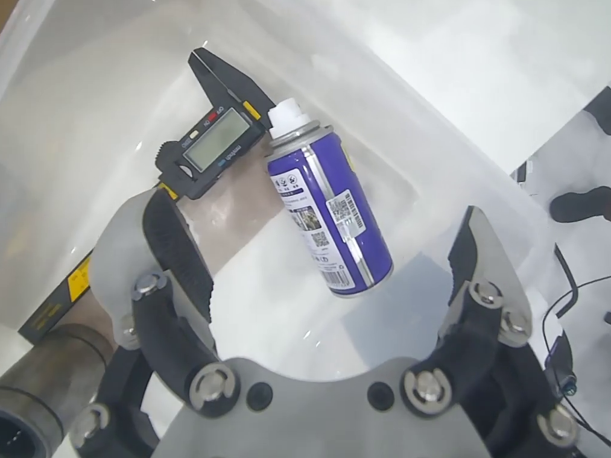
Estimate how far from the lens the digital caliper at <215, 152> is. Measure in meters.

0.166

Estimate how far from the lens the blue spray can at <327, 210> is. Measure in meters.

0.149

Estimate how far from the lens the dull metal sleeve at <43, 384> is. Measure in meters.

0.147

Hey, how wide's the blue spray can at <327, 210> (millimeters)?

40

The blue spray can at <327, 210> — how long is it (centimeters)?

11.2

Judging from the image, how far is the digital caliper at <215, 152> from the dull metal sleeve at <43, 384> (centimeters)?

16.3

